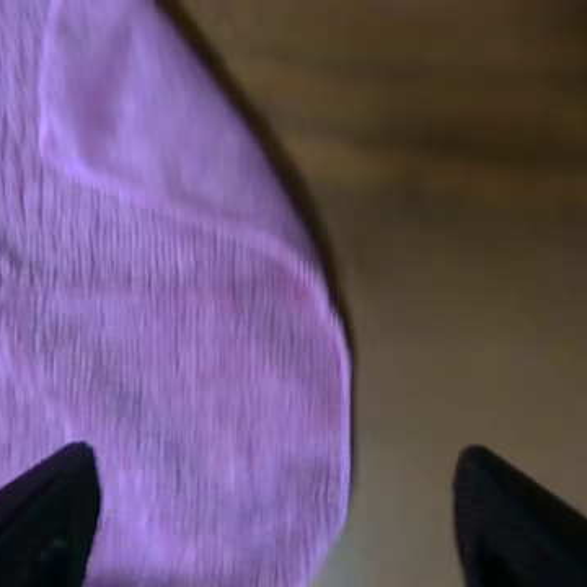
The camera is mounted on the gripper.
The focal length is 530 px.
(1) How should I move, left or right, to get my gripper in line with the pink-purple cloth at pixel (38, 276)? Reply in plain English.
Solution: Relative to the gripper, the pink-purple cloth at pixel (38, 276) is on the left.
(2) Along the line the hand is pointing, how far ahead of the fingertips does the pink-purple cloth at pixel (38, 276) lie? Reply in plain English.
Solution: The remaining forward travel before the fingers are even with the pink-purple cloth at pixel (38, 276) is 0.120 meters.
